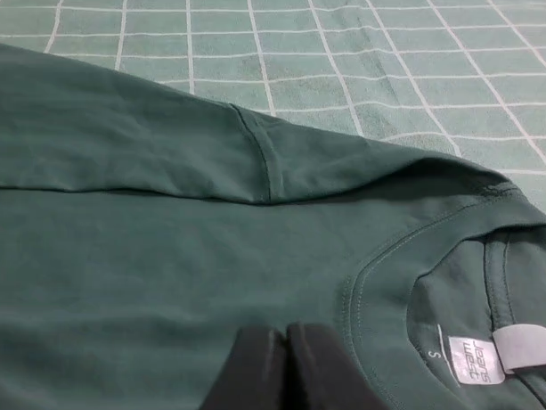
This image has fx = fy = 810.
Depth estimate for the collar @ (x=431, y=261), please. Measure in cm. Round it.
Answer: Depth: 37cm.
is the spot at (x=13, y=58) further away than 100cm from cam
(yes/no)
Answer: No
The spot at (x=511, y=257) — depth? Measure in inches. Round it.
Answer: Its depth is about 15in.
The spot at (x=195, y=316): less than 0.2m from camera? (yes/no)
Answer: No
